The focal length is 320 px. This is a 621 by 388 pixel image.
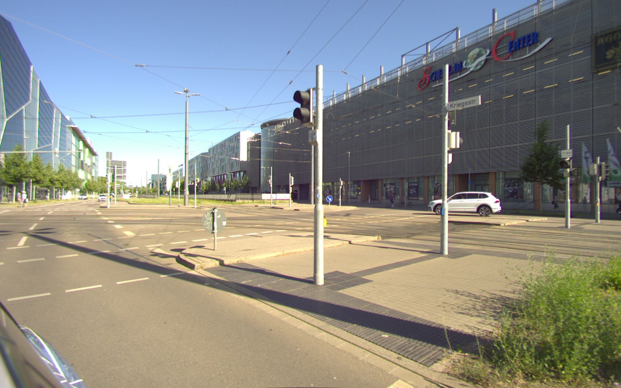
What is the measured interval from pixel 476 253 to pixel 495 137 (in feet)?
133

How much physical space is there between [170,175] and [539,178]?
1481 inches

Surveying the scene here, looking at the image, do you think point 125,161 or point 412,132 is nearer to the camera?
point 125,161

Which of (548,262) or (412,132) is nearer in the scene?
(548,262)

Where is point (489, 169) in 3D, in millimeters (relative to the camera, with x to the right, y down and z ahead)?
(24059, -3020, 42186)

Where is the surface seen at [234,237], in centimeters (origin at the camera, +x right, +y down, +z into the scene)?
(-242, 148, 1104)

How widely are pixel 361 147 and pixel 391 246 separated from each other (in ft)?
191

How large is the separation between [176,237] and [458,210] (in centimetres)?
1897

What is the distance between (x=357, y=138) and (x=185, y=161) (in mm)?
38905

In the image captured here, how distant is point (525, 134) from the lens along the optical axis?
38.1 metres

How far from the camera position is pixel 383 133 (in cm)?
5939

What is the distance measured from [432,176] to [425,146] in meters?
4.70

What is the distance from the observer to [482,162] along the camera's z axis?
42.6m

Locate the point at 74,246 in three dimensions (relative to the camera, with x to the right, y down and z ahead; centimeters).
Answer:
(-662, 149, 925)

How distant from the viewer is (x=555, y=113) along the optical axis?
35.5 m

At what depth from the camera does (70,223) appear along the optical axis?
1666 centimetres

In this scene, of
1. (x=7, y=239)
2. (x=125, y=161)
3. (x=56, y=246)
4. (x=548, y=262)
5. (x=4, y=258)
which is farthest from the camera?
(x=125, y=161)

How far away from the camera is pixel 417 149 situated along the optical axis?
52.3m

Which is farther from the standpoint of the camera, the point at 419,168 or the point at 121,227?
the point at 419,168

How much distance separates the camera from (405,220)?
1872 cm

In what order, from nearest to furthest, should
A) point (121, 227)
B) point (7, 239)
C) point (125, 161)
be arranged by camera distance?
point (7, 239)
point (121, 227)
point (125, 161)

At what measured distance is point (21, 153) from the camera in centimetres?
3168

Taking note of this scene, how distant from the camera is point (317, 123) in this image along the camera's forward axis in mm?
5103
